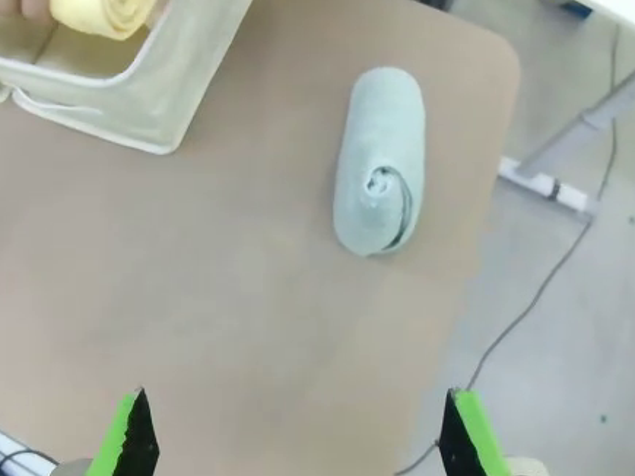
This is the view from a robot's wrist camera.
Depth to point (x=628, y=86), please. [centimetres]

83.7 centimetres

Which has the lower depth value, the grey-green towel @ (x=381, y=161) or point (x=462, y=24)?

the grey-green towel @ (x=381, y=161)

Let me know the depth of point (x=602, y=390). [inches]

53.2 inches

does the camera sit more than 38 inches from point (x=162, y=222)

no

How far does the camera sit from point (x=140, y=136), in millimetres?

481 millimetres

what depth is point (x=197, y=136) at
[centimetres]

51.7 centimetres

